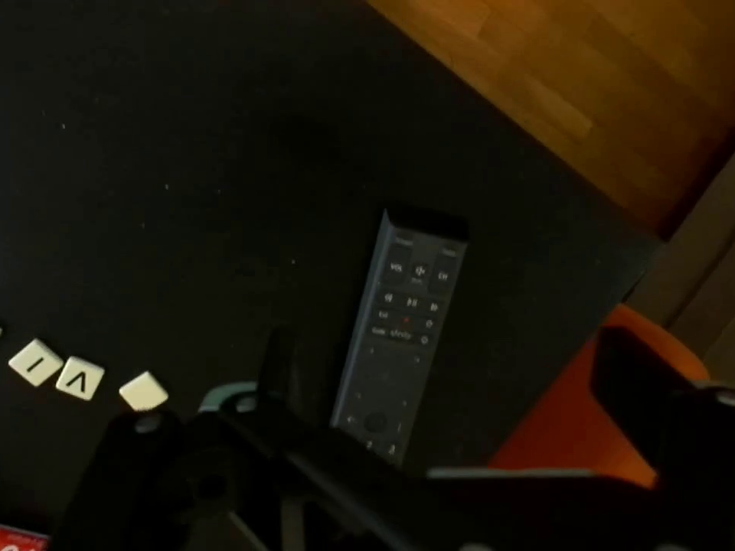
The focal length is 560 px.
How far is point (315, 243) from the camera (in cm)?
29.8
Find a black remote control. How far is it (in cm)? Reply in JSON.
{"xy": [417, 259], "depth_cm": 29.3}
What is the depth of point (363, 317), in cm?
29.8
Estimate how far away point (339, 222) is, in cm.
29.6
